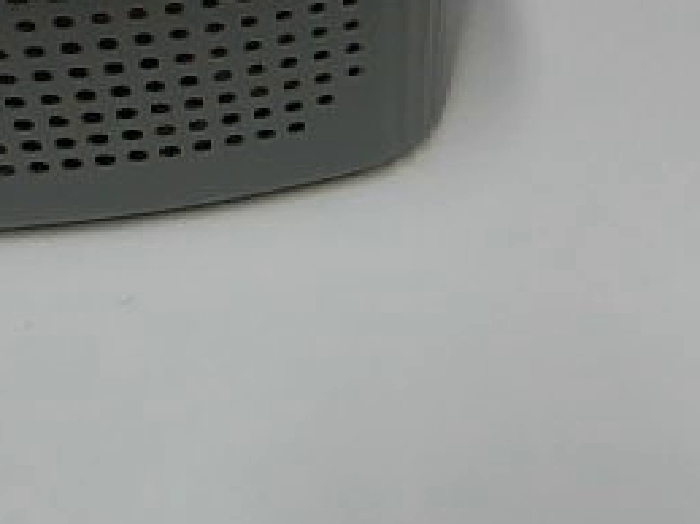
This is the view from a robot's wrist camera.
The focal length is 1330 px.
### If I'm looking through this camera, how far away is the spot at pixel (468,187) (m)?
Close to 0.46 metres.

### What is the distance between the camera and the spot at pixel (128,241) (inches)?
It's about 18 inches away.

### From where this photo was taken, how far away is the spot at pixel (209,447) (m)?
It's 0.40 metres away.

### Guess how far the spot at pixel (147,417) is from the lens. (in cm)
Roughly 41 centimetres from the viewpoint.

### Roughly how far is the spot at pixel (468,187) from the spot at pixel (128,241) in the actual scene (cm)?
~12 centimetres

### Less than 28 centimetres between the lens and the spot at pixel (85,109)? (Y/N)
N

